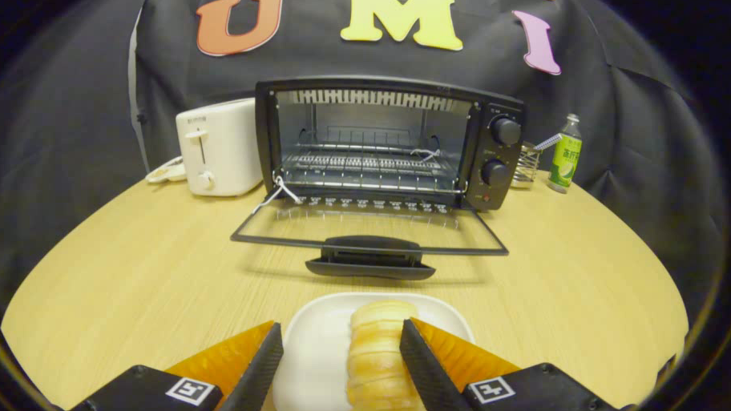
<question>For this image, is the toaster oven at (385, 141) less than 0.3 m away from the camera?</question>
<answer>nope</answer>
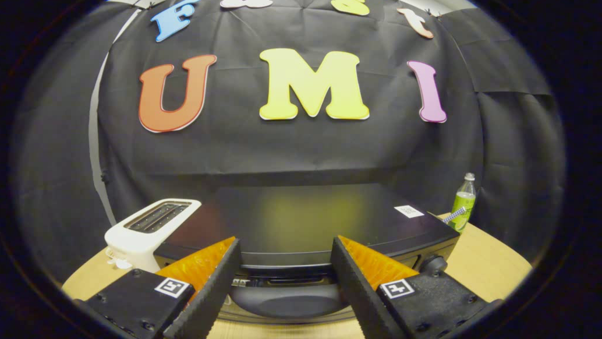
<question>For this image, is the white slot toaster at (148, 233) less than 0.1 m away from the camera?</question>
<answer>nope</answer>
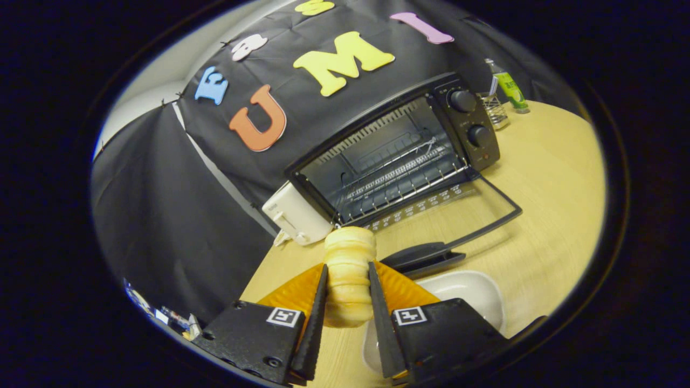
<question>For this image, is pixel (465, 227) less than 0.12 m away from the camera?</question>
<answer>nope</answer>
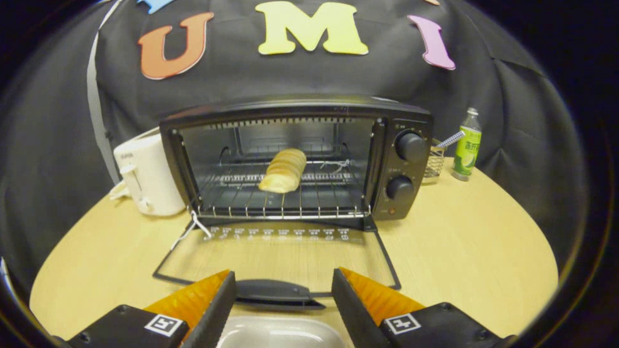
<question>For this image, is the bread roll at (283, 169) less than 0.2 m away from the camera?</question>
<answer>nope</answer>
